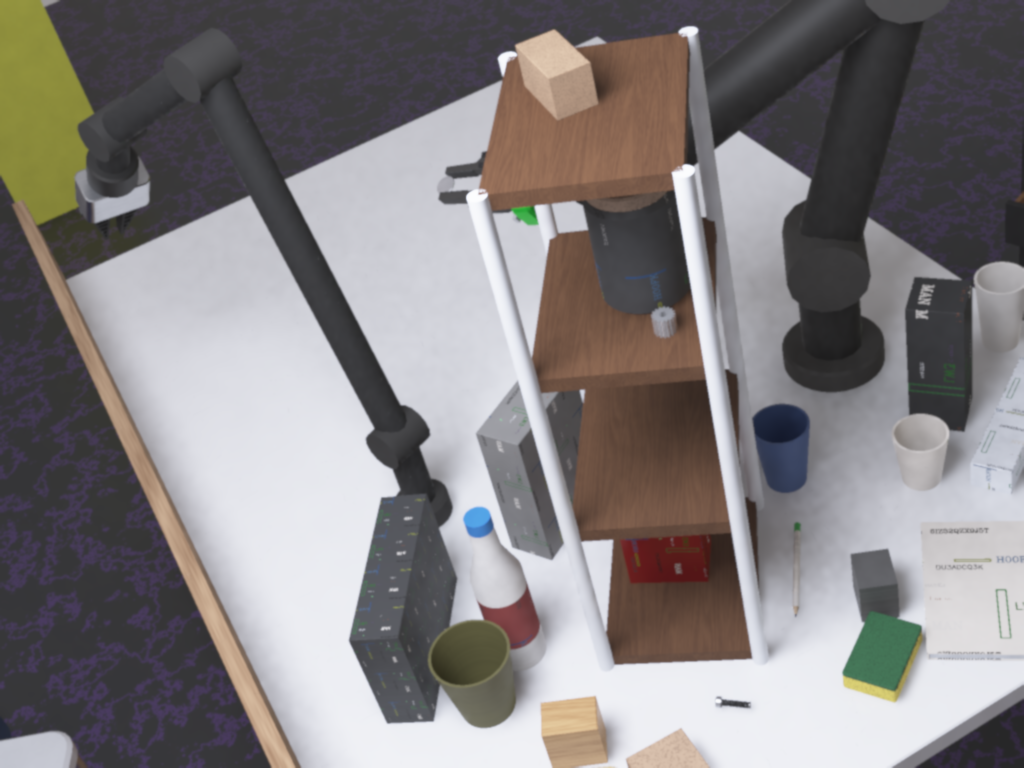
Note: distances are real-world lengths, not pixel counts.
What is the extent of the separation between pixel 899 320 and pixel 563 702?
0.771m

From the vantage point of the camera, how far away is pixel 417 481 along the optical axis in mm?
1779

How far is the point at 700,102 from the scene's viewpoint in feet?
4.444

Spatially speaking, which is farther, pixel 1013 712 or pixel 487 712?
pixel 1013 712

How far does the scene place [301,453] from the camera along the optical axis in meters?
1.990

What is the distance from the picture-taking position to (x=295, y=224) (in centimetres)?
157.6

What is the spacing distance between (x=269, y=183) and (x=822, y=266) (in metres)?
0.676

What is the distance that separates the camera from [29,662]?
2.788 metres

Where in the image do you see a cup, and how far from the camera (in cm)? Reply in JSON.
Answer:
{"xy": [783, 445], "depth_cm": 167.2}

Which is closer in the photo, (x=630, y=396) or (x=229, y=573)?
(x=630, y=396)

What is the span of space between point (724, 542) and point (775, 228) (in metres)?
0.646

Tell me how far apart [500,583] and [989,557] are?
0.554 m

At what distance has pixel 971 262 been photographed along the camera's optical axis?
10.100 feet

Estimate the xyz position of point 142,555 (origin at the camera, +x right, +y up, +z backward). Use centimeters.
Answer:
(-77.3, -35.9, -294.8)

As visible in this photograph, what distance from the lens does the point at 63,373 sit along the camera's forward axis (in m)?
3.498

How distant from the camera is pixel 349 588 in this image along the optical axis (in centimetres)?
177.8

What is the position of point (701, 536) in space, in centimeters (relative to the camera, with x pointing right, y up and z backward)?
(21.5, -17.3, -160.2)

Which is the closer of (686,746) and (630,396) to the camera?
(686,746)
